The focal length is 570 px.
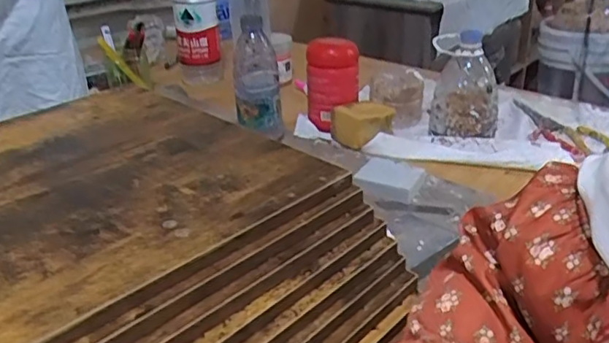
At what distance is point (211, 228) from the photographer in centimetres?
36.8

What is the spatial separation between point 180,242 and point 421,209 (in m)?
0.408

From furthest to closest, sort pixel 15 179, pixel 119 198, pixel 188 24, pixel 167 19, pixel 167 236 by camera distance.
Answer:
pixel 167 19
pixel 188 24
pixel 15 179
pixel 119 198
pixel 167 236

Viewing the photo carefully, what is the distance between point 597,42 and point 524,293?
1.677 metres

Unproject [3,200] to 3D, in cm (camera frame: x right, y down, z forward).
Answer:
(-22.1, 2.1, 42.0)

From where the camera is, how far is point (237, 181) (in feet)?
1.393

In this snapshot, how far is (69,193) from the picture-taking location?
0.424 meters

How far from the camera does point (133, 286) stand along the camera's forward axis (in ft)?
1.054

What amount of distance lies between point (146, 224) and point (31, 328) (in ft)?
0.329

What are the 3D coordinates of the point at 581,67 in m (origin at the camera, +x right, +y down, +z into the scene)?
(0.844, -0.317, 1.740)

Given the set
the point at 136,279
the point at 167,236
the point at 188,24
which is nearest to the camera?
the point at 136,279

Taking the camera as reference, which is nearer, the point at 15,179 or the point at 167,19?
the point at 15,179

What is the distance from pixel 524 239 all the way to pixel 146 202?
0.248 m

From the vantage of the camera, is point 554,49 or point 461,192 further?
point 554,49

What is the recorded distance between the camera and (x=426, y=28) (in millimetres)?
1615

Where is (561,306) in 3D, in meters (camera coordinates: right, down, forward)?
(0.136, 0.072, 0.302)

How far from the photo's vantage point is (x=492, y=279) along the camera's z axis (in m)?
0.336

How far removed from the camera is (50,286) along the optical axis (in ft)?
1.064

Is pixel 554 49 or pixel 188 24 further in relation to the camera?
pixel 554 49

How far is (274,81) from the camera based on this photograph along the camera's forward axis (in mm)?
837

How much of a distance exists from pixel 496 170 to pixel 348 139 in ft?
0.707

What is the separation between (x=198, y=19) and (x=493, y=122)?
594 mm

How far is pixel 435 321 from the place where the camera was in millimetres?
338
